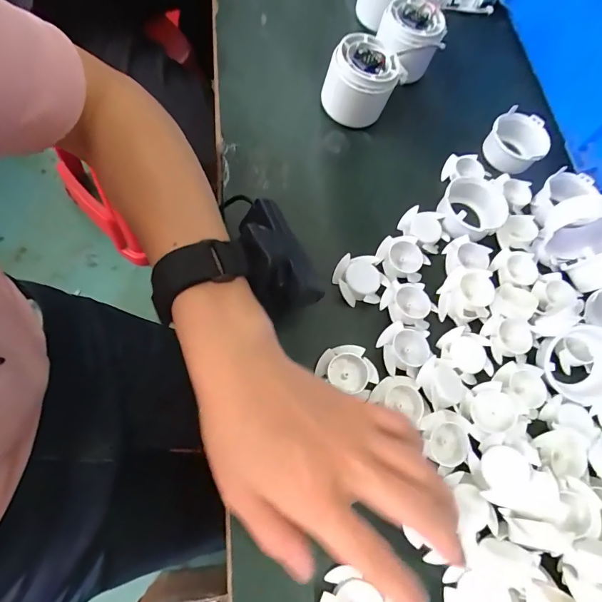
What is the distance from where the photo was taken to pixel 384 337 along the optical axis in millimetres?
289

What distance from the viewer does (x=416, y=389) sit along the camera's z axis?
27.3 centimetres

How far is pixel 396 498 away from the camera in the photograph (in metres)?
0.195

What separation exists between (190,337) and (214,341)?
0.051ft

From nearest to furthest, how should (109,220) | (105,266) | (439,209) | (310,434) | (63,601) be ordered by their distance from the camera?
1. (310,434)
2. (439,209)
3. (63,601)
4. (109,220)
5. (105,266)

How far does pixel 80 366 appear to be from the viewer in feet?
1.349

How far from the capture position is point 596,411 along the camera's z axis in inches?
11.27

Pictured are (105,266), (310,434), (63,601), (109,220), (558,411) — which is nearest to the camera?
(310,434)

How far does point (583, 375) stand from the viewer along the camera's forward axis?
303 mm

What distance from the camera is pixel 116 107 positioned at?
24.2 centimetres

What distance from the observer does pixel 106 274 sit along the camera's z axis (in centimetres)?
104.2

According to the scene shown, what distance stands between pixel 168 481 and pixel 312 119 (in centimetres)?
38.4

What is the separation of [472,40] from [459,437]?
0.436m

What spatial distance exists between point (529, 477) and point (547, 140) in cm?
30.5

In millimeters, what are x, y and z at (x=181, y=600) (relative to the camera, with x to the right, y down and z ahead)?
(-183, 460, 609)

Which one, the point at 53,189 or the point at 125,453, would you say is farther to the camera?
the point at 53,189

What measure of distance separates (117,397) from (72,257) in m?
0.778

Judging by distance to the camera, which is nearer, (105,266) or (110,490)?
(110,490)

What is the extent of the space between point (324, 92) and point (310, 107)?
21 millimetres

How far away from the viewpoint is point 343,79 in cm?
32.5

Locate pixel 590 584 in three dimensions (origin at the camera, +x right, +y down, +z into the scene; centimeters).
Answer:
(16.2, 15.9, 22.2)

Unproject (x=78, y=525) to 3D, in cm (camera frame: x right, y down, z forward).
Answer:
(-20.8, 20.9, 37.0)

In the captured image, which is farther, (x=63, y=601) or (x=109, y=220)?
(x=109, y=220)
